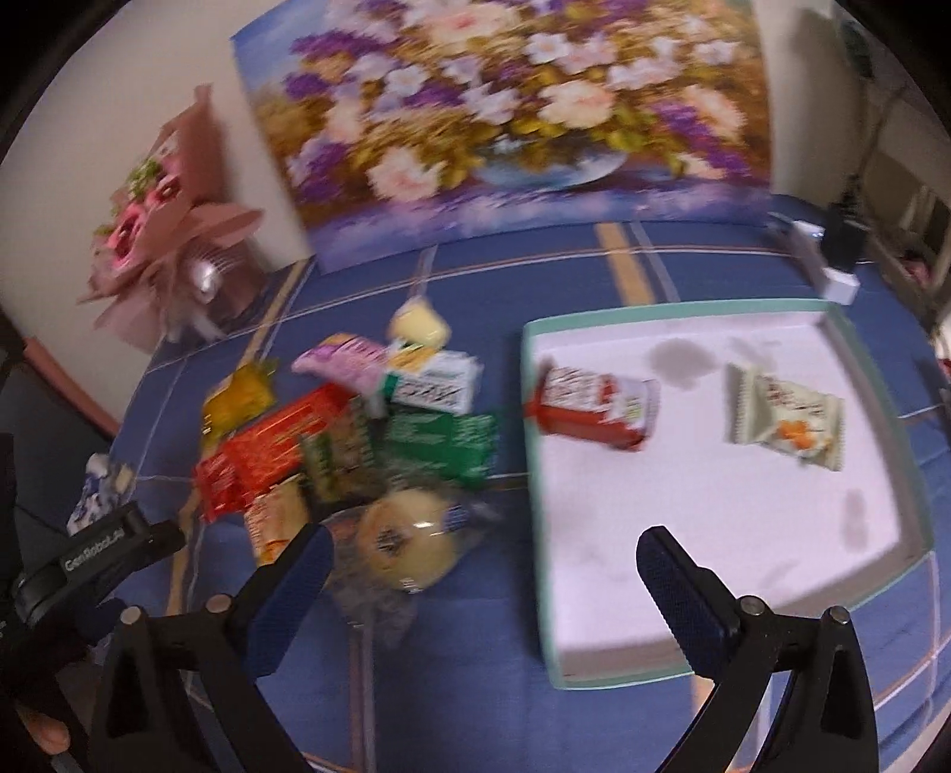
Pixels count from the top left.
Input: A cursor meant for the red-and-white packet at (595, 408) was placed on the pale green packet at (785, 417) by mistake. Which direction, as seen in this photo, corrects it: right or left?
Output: Left
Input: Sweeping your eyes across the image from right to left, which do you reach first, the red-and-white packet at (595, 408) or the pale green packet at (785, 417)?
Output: The pale green packet
